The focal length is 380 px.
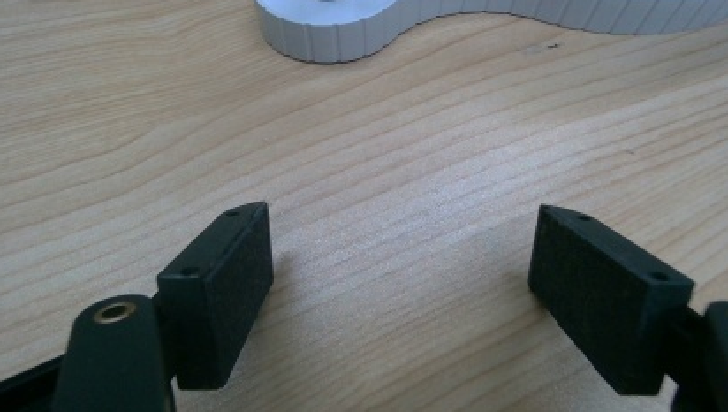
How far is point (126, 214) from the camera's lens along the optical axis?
0.373ft

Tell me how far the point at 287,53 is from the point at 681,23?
157 millimetres

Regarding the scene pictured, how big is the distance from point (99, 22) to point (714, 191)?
234 mm

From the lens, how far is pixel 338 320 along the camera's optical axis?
0.098m

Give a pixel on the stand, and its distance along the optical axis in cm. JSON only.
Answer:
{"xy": [343, 36], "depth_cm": 13.7}

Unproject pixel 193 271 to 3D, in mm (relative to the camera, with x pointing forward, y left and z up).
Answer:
(63, 28, -11)

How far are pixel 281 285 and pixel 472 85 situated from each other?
0.319 ft

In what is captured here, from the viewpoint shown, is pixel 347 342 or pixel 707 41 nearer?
pixel 347 342

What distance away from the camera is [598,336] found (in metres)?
0.071

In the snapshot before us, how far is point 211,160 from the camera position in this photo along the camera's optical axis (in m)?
0.124

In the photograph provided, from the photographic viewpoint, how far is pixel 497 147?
0.414 feet

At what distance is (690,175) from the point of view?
4.76 inches

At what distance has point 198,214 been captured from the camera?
11.4 centimetres

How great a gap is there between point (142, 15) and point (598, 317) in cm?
19.3

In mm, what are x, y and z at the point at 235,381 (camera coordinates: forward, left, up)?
(91, 31, -42)

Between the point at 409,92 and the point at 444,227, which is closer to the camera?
the point at 444,227

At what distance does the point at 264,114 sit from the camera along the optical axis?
0.133 m

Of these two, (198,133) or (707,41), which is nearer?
(198,133)
